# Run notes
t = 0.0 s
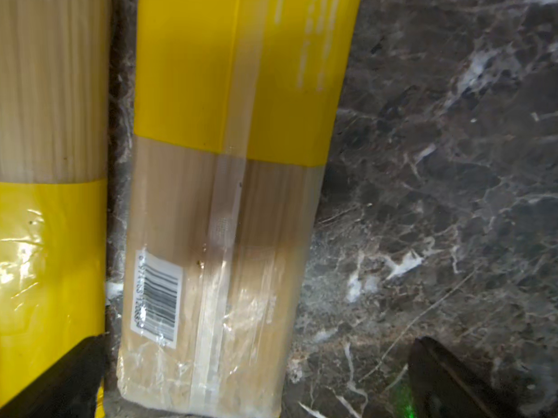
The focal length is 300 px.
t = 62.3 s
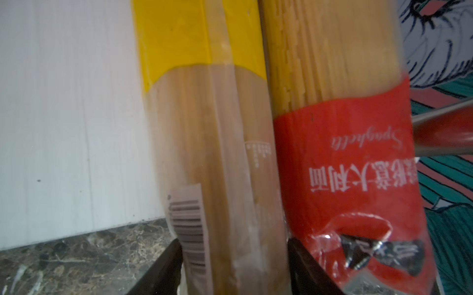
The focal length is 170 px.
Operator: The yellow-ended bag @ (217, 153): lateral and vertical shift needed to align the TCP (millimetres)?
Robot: 6 left, 54 up
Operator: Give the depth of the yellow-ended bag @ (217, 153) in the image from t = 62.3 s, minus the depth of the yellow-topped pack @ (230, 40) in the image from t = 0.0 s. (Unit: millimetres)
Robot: -35
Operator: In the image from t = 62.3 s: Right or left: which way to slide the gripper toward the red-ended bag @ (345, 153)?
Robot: right
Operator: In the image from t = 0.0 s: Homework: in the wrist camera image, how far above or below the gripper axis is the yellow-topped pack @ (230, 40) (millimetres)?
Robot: 80 up
